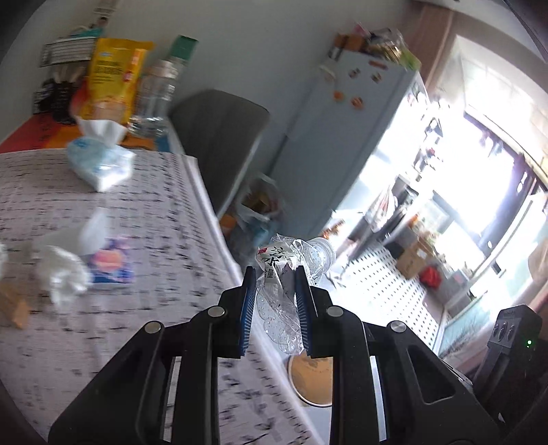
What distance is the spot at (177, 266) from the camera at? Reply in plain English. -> 25.6 centimetres.
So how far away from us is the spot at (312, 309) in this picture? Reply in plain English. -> Roughly 8.2 centimetres from the viewpoint.
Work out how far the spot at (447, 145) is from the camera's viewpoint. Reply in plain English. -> Around 206.8 centimetres.
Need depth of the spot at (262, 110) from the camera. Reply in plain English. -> Somewhere near 77.0 centimetres.
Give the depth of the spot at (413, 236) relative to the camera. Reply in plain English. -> That's 247.2 centimetres.
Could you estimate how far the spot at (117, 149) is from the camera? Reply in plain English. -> The spot at (117, 149) sits about 28.4 centimetres away.
